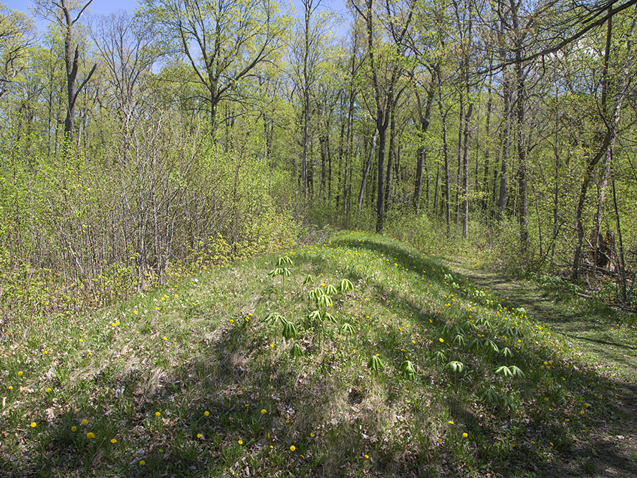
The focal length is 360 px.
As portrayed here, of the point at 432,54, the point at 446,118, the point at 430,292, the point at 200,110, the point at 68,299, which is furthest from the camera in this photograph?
the point at 446,118

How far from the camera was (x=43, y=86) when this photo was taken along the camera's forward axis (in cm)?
2333

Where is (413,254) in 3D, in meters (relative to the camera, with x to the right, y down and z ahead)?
(3.18, 0.51, 12.17)

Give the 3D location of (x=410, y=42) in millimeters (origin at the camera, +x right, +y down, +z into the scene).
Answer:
(4421, -9425, 17428)

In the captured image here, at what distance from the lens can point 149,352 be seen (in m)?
4.35

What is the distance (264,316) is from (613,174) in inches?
335

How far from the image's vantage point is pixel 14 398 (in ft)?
11.7

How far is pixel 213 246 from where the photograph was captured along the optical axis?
31.0 ft

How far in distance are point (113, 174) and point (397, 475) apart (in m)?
7.24

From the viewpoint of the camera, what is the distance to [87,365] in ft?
13.4

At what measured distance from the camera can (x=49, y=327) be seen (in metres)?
5.03

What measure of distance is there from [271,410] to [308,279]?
182cm

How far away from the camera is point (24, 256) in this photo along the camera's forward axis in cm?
615

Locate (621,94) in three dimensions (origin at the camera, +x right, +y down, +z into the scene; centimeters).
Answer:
(623, -298, 759)

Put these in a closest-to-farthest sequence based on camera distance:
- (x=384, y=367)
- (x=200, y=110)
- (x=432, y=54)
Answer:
(x=384, y=367) < (x=432, y=54) < (x=200, y=110)

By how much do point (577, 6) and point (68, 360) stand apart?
8.20 m

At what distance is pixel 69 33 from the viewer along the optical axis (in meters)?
15.4

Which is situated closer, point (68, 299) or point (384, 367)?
point (384, 367)

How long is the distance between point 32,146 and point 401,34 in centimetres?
1785

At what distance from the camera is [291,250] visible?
10.6m

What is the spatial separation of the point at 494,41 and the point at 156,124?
7.01 metres

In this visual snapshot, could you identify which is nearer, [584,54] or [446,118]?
[584,54]

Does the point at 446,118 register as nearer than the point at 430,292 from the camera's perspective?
No
